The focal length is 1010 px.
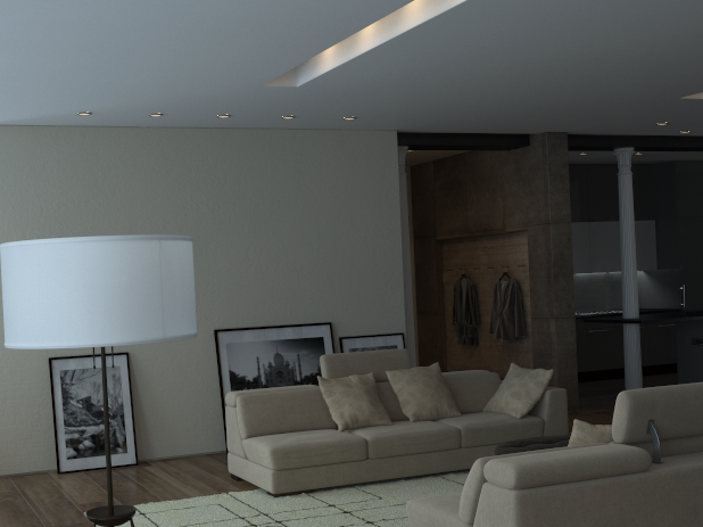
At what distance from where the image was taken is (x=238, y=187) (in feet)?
30.7

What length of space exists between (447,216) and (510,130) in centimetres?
229

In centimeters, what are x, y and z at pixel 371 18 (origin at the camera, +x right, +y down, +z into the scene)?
(11, -137, 574)

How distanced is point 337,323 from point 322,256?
665 mm

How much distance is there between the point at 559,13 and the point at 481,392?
3618 mm

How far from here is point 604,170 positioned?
14602 millimetres

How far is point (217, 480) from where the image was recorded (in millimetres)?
7863

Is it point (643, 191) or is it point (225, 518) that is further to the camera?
point (643, 191)

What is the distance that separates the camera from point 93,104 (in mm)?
7767

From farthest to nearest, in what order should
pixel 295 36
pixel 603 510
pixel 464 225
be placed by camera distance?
pixel 464 225, pixel 295 36, pixel 603 510

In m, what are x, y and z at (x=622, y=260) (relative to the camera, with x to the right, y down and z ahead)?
(3.11, -0.03, 11.90)

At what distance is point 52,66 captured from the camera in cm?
640

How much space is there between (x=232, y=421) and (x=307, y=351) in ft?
6.14

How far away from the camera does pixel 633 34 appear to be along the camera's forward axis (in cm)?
656

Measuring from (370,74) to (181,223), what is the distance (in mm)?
2664

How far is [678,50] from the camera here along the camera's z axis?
713 centimetres

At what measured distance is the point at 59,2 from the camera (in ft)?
16.4

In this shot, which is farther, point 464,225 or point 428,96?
point 464,225

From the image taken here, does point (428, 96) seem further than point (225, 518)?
Yes

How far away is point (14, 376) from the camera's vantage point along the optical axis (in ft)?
27.6

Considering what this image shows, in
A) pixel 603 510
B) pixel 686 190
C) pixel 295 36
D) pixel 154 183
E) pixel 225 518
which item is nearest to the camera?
pixel 603 510

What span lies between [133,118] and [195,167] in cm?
85

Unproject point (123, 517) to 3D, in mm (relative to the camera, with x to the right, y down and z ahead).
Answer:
(-823, 916, 3568)
